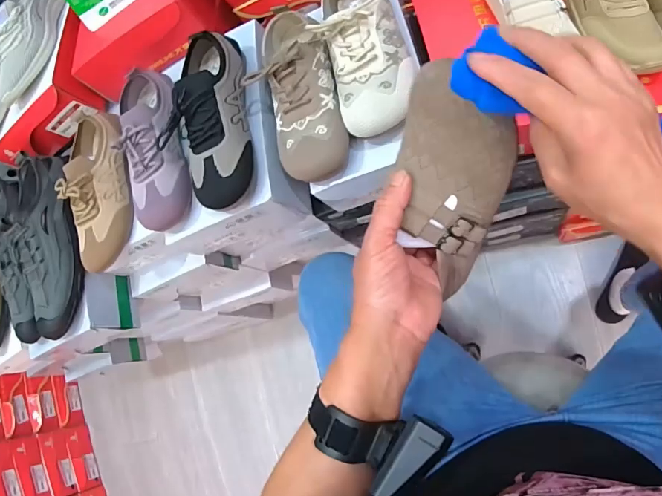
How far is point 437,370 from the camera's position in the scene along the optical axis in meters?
0.453

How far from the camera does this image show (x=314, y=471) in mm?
307

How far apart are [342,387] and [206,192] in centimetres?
28.4

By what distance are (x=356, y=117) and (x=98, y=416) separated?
4.244 feet

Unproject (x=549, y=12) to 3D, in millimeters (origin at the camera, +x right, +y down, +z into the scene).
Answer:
(211, -267, 407)

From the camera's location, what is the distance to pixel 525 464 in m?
0.443

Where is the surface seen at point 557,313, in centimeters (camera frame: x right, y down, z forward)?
(47.6, 13.3, 87.2)

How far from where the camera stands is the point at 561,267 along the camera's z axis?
0.885 m

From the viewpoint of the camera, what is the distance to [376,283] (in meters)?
0.316

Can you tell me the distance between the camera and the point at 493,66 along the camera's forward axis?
0.763 feet

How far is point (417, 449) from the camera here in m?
0.293

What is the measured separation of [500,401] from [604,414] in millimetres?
114

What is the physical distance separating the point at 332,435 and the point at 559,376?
310mm

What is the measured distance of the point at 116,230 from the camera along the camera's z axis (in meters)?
0.565

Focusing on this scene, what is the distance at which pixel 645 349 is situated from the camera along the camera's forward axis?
402mm

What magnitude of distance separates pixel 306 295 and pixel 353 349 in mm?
306

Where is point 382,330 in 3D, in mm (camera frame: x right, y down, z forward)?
(35, 57, 309)
